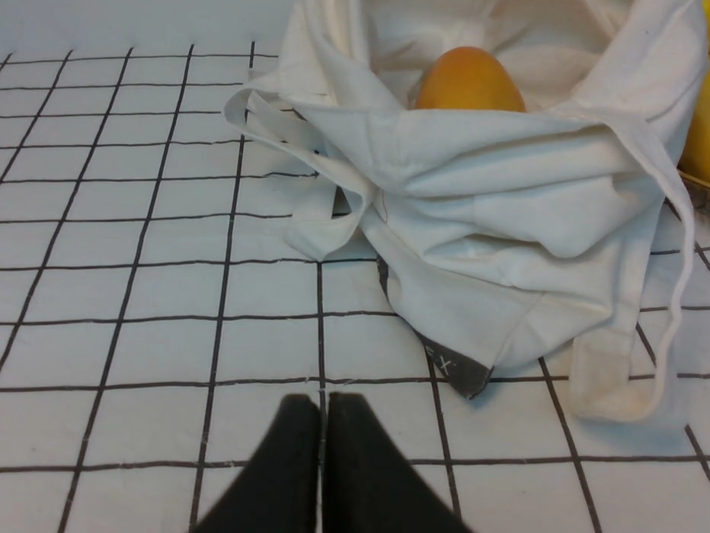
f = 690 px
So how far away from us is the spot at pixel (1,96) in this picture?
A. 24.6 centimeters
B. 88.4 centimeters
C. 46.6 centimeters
C. 46.6 centimeters
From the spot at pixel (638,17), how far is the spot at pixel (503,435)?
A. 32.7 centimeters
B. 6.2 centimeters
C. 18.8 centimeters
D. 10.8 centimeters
C. 18.8 centimeters
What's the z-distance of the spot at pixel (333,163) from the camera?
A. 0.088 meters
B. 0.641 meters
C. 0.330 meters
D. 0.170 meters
C. 0.330 meters
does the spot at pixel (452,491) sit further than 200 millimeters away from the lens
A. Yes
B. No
A. Yes
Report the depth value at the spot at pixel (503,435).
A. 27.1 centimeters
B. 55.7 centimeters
A. 27.1 centimeters
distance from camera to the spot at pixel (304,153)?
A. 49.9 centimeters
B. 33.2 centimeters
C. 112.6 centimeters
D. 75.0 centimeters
B. 33.2 centimeters
